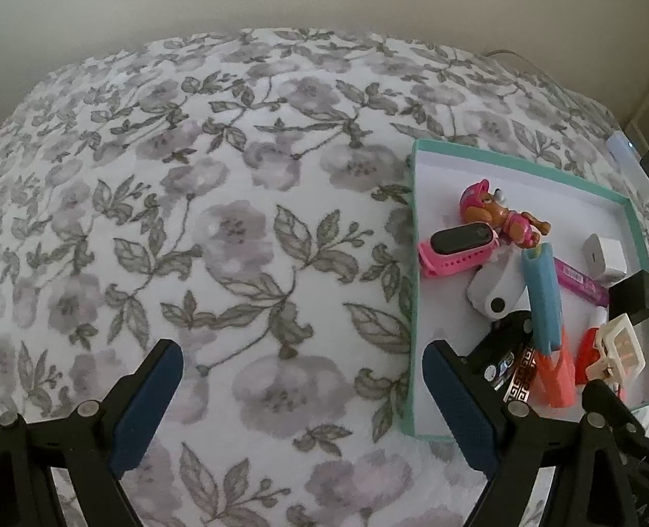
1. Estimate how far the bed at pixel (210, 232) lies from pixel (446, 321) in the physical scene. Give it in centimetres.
19.4 cm
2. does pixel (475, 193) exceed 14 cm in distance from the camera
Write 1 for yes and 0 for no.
1
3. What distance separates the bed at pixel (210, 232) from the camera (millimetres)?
244 mm
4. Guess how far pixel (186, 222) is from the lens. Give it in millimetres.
248 mm
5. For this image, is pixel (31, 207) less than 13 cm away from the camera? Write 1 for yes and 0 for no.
0
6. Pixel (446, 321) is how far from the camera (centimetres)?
21.2 cm
